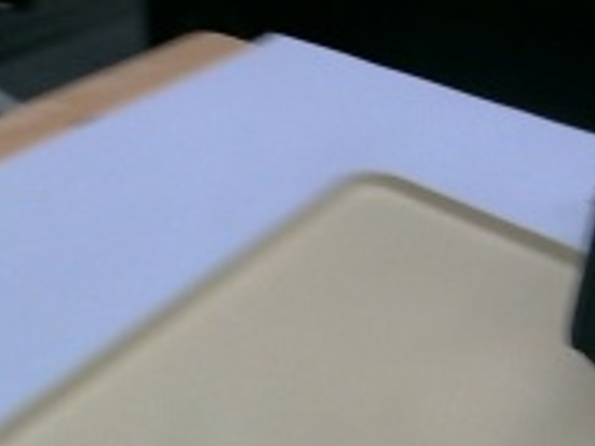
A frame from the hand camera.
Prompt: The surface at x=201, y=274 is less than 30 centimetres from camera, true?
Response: No

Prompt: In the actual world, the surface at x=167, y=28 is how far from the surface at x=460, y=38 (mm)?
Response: Approx. 807 millimetres

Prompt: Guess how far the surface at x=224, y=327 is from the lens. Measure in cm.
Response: Approx. 41.7 centimetres

